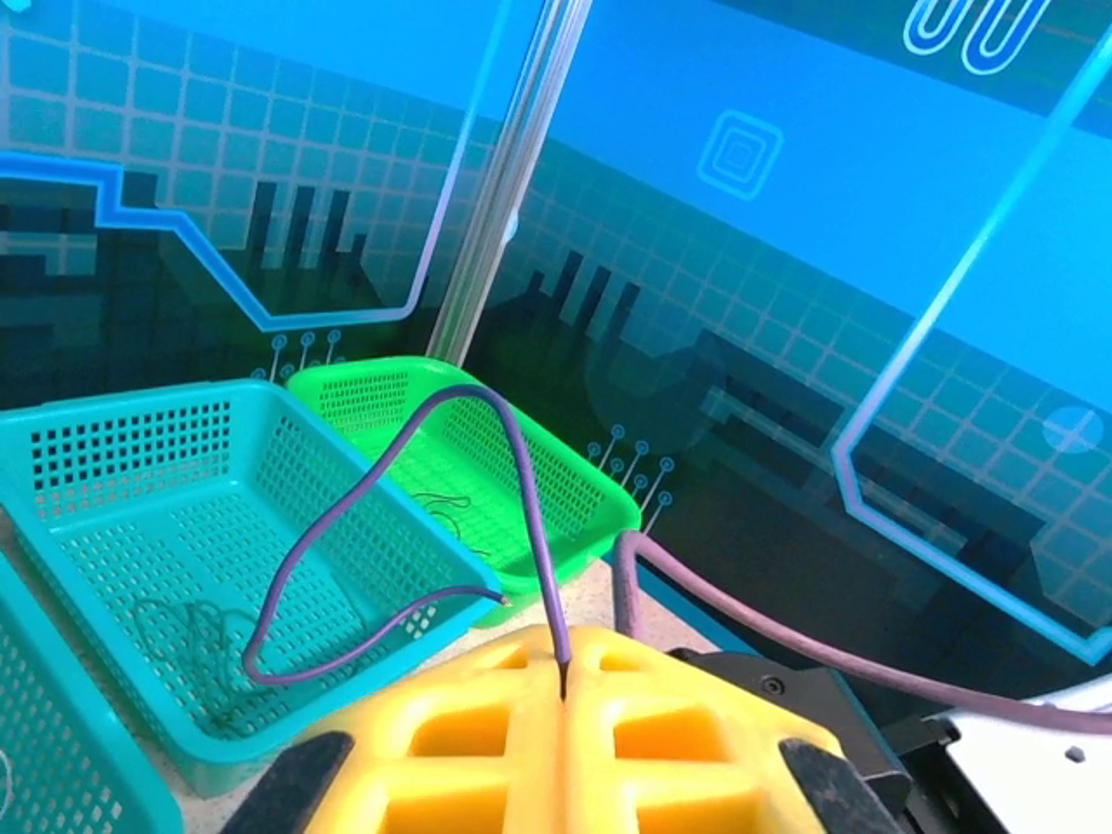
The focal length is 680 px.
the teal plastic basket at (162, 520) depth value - 60.8 centimeters
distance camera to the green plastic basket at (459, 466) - 86.7 centimeters
